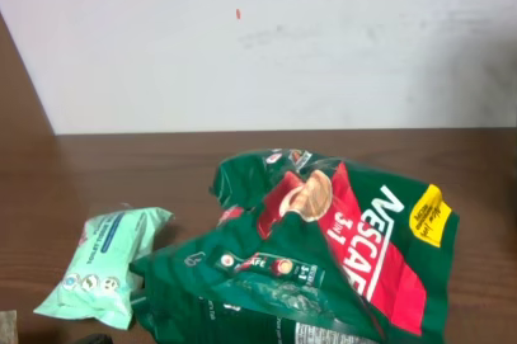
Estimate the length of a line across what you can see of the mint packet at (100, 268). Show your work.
Physical span ≈ 9.7 cm
Endpoints: (81, 317), (124, 211)
Span in pixels = √((124 - 81)² + (317 - 211)²) = 114 px
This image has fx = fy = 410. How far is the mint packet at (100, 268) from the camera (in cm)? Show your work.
Depth = focal length × physical span / span in pixels = 410 × 9.7 / 114 = 34.9 cm
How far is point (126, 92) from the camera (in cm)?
62.8
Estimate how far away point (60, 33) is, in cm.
58.9
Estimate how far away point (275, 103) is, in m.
0.611
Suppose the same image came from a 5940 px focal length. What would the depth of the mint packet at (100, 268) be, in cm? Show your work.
Depth = focal length × physical span / span in pixels = 5940 × 9.7 / 114 = 505.4 cm
